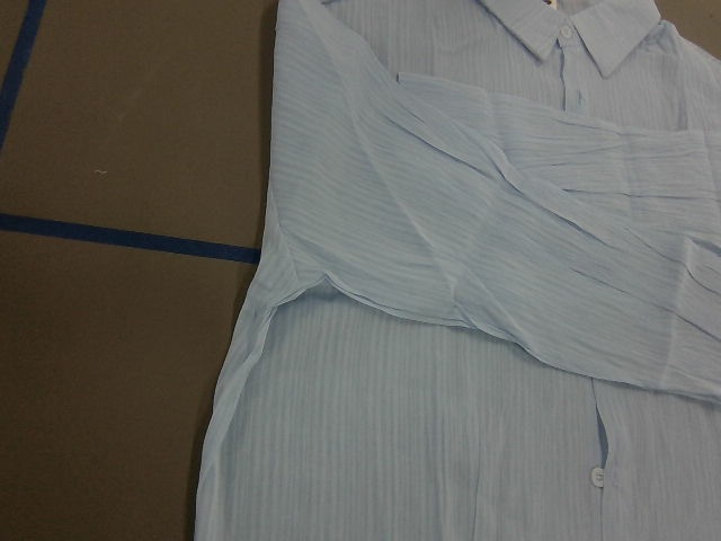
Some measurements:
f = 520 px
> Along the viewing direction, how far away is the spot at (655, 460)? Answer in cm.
36.5 centimetres
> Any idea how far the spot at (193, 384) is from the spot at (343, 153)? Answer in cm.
18.3 centimetres
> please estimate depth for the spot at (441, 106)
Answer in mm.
403 millimetres
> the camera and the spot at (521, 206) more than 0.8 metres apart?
no
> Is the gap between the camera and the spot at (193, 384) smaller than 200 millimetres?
no
